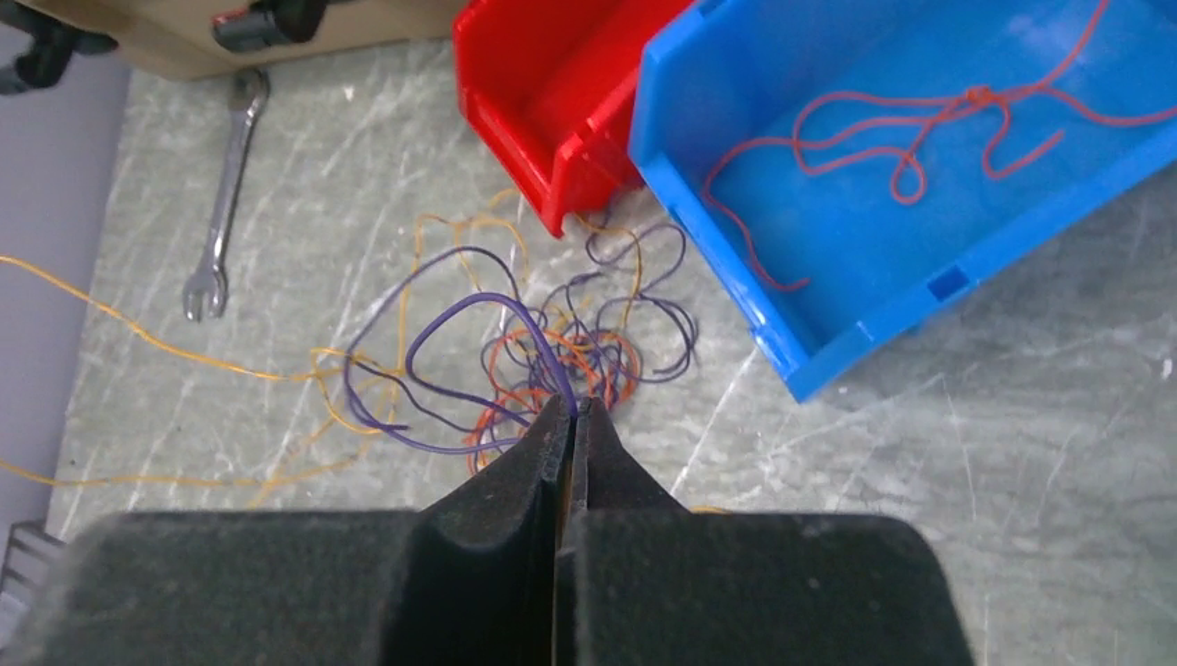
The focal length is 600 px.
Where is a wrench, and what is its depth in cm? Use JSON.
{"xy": [206, 287], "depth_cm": 52.2}
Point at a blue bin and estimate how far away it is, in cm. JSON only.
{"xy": [750, 56], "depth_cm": 27.0}
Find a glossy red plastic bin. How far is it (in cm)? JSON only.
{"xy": [550, 52], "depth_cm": 38.4}
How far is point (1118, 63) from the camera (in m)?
0.269
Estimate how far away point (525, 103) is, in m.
0.403
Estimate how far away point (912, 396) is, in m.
0.293
